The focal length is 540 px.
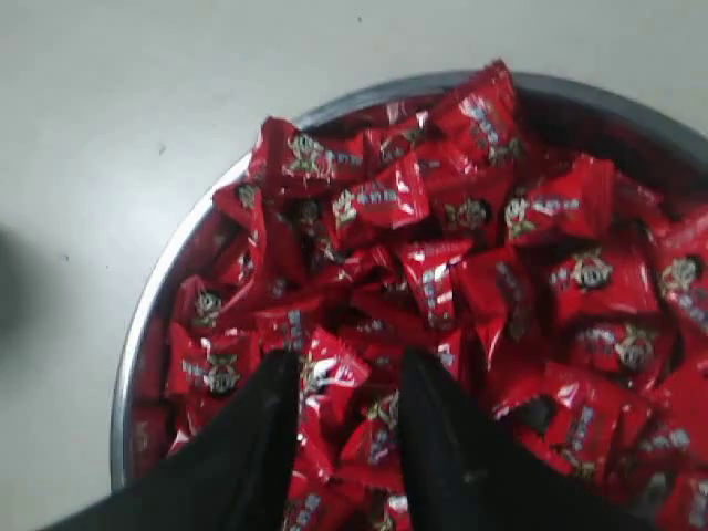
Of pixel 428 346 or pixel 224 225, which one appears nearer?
pixel 428 346

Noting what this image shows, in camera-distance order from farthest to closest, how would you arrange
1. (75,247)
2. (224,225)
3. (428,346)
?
(75,247)
(224,225)
(428,346)

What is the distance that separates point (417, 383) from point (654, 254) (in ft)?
0.361

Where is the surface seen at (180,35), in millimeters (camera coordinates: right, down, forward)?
(-98, -118, 314)

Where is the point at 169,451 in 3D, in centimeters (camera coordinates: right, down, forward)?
(-6.7, 7.7, 20.0)

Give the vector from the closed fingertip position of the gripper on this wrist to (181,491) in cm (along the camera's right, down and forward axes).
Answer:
(-2.0, -0.2, -5.4)

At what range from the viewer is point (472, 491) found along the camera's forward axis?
2.62 inches

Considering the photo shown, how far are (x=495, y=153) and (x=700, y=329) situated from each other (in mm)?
81

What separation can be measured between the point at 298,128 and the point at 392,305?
3.12 inches

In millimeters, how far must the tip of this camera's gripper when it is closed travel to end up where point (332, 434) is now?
67

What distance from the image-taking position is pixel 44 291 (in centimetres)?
28.7

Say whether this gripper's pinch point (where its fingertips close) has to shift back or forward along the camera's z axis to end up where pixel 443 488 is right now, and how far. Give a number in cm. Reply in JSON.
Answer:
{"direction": "back", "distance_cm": 4.3}

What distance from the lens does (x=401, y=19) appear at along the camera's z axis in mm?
263

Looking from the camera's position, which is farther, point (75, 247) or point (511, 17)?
point (75, 247)

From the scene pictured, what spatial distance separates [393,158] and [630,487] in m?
0.132

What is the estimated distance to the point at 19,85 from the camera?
352mm

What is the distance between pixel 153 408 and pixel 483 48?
0.672ft

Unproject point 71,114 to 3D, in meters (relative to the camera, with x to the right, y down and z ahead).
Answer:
(-0.166, -0.075, 0.325)

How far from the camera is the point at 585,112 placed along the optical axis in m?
0.179

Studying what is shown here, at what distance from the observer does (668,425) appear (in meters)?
0.156

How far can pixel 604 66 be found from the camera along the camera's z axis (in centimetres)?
21.9

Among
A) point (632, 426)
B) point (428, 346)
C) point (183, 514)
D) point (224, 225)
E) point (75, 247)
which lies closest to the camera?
point (183, 514)

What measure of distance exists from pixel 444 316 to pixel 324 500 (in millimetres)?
71

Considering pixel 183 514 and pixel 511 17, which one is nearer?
pixel 183 514

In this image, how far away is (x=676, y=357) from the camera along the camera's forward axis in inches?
6.56

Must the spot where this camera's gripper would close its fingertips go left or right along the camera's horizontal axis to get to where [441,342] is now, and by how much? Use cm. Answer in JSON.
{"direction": "right", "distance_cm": 3.1}

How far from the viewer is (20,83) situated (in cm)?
35.2
